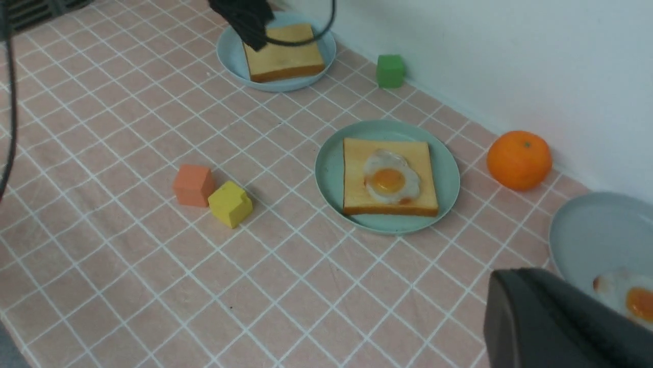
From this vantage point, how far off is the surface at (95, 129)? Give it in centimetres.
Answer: Around 64.1 centimeters.
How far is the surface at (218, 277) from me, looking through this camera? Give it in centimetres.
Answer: Around 51.5 centimeters.
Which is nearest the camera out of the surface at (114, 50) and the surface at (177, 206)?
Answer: The surface at (177, 206).
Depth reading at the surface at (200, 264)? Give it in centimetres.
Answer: Around 52.3 centimeters.
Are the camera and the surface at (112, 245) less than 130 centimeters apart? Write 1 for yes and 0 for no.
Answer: 1
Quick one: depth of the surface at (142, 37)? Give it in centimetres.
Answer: Around 77.3 centimeters.
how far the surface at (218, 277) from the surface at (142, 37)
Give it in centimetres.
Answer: Around 47.7 centimeters.
